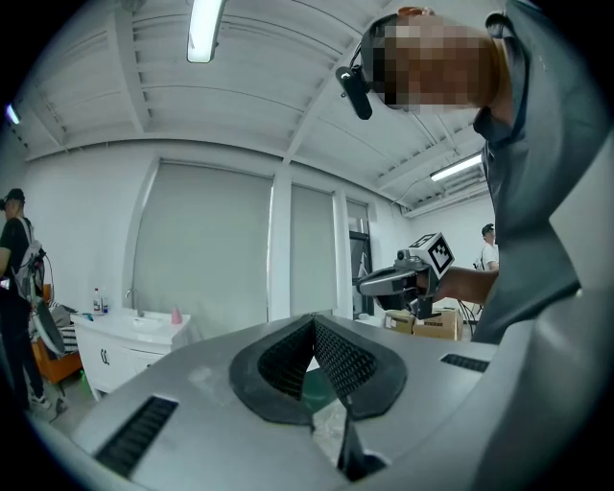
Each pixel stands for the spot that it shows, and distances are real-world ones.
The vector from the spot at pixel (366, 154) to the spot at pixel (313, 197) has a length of three feet.
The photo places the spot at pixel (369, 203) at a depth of nine feet.
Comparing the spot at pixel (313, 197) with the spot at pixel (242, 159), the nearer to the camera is the spot at pixel (242, 159).
